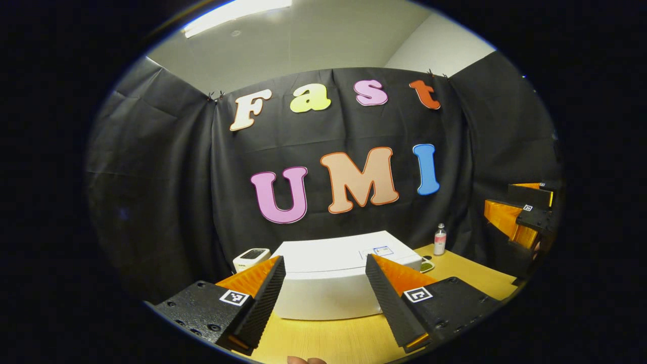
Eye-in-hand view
Input: Estimate depth: the point at <455, 234>. Use inches. Roughly is fine. Number only.
Output: 27
Input: Please tell me the depth of the point at <216, 173> as seen from the camera. Use inches. Roughly is fine. Number only.
Output: 30
Input: When you look at this photo, can you tell me which of the two, the point at <191, 197> or the point at <329, 90>, is positioned farther away from the camera that took it?
Output: point at <329, 90>
Input: please estimate depth for the point at <323, 127>
Use inches. Roughly is fine. Number only.
Output: 29
